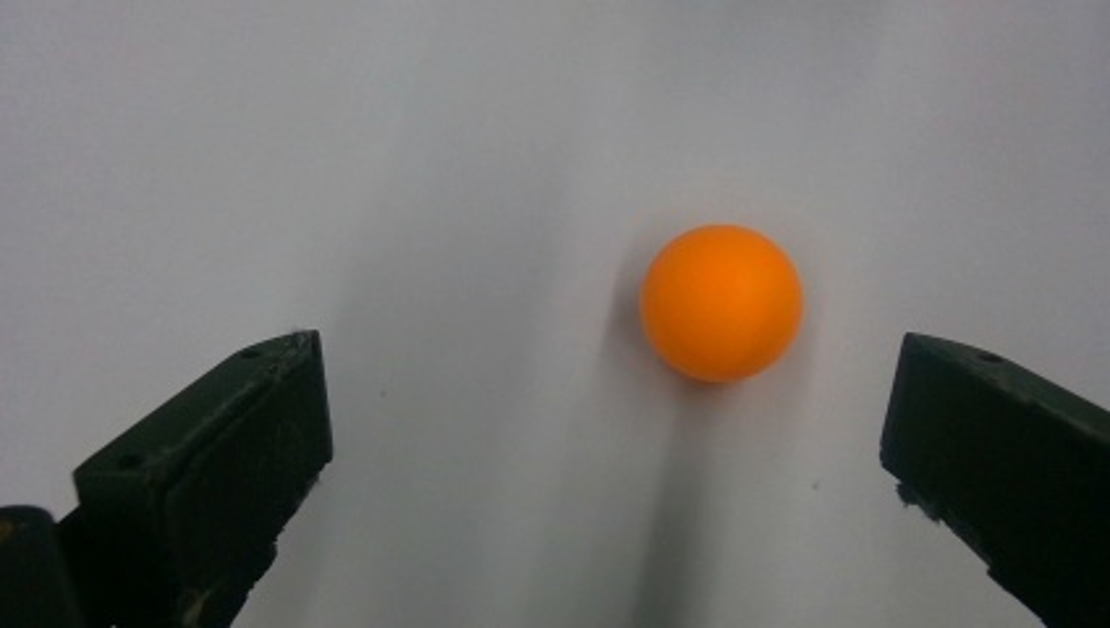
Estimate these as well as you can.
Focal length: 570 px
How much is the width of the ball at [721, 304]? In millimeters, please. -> 38
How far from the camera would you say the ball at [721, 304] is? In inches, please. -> 5.2
